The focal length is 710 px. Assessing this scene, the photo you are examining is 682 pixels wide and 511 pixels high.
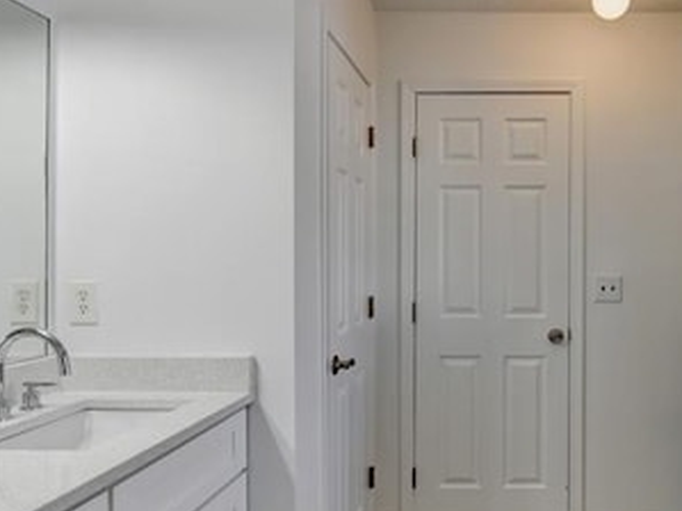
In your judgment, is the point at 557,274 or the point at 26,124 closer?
the point at 26,124

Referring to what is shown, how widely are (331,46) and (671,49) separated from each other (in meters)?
1.60

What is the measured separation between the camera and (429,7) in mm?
3098

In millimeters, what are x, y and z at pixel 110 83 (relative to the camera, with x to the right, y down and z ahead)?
(-609, -476, 2134)

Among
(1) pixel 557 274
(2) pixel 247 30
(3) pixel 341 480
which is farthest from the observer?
(1) pixel 557 274

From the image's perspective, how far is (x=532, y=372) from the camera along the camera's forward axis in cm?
310

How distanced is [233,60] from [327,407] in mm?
1092

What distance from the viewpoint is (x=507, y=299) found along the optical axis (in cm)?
312

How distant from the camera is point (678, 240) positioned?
294 cm

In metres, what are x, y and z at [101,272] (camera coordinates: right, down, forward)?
(-0.63, 0.04, 2.14)

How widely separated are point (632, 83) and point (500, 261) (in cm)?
99

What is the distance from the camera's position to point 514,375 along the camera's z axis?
123 inches

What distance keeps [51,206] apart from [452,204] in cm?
162

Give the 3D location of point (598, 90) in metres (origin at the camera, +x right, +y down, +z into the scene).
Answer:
(1.14, -0.74, 3.01)

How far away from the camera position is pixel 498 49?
3101mm

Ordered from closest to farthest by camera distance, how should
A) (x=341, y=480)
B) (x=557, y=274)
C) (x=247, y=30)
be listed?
(x=247, y=30) → (x=341, y=480) → (x=557, y=274)

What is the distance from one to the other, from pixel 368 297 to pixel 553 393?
93cm

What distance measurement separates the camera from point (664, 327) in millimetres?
2958

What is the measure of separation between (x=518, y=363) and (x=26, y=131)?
2058 millimetres

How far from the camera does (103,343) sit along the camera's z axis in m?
2.14

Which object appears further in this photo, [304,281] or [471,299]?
[471,299]

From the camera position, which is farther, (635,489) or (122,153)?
(635,489)

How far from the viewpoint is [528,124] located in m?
3.08
